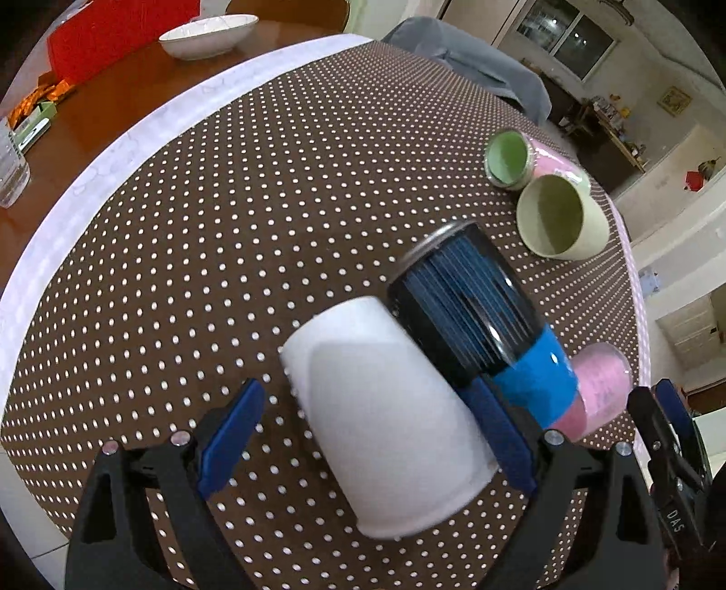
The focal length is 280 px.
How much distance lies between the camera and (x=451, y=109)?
353 mm

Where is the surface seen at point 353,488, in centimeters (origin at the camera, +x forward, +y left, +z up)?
(10.3, 0.5, -8.1)

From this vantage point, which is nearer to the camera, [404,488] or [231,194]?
[404,488]

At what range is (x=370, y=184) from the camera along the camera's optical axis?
0.774ft

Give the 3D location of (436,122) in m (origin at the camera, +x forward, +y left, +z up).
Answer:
(0.319, -0.099, 0.246)

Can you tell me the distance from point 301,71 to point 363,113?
145mm

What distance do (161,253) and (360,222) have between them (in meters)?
0.157

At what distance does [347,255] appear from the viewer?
0.203m

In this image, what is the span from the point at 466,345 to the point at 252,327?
0.126 meters

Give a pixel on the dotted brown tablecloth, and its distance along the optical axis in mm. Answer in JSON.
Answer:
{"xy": [191, 254], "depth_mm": 171}

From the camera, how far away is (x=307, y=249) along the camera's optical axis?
19.6 centimetres

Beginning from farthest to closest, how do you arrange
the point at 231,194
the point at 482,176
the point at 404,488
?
1. the point at 482,176
2. the point at 231,194
3. the point at 404,488

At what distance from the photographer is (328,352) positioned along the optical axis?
119mm

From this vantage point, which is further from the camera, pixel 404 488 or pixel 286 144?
pixel 286 144

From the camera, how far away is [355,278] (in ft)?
0.649

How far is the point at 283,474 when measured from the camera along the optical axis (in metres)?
0.139

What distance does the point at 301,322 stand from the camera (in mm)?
177

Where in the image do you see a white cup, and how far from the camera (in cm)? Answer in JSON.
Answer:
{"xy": [386, 422], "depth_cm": 10.4}

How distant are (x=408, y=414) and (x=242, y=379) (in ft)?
0.339

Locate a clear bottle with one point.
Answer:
(12, 168)
